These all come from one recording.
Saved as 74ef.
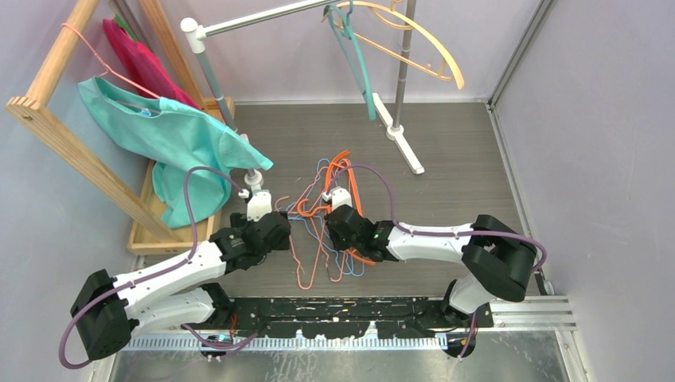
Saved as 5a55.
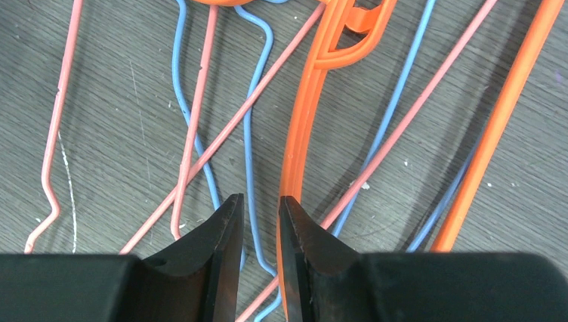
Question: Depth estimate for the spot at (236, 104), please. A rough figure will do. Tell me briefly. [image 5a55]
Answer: I'd say 18 cm.

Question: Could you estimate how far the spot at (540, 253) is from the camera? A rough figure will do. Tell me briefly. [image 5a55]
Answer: It's roughly 18 cm from the lens.

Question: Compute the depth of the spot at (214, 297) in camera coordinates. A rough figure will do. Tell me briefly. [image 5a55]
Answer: Its depth is about 7 cm.

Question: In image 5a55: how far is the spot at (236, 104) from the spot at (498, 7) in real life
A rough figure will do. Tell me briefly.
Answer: That's roughly 14 cm.

